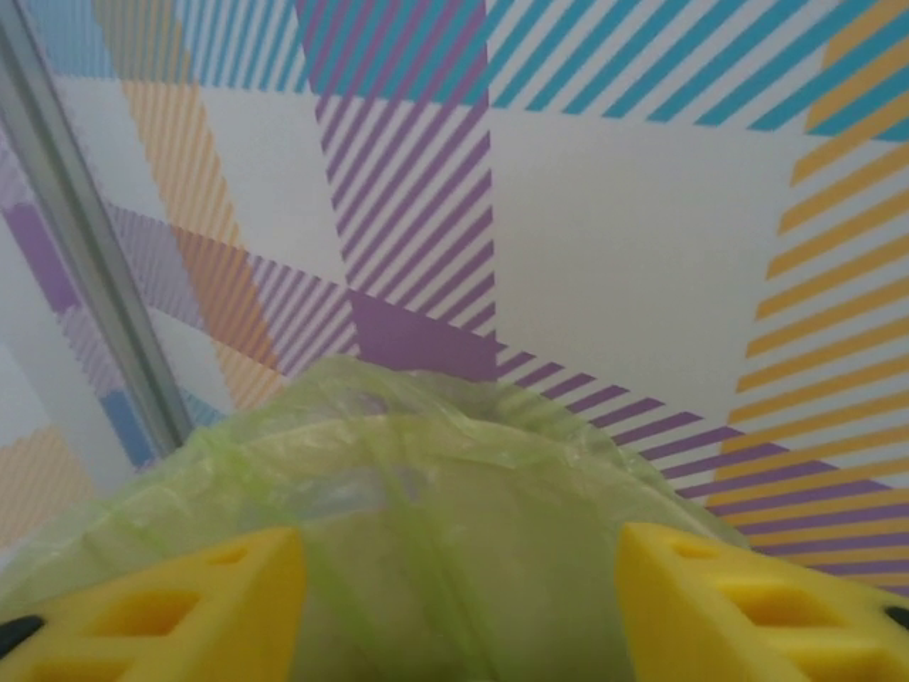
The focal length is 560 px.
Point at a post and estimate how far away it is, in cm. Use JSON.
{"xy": [85, 242], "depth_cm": 42.3}
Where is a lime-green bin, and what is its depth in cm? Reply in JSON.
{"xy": [426, 469], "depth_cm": 24.6}
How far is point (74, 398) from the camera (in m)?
0.481
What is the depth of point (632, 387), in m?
0.190
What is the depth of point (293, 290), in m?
0.306
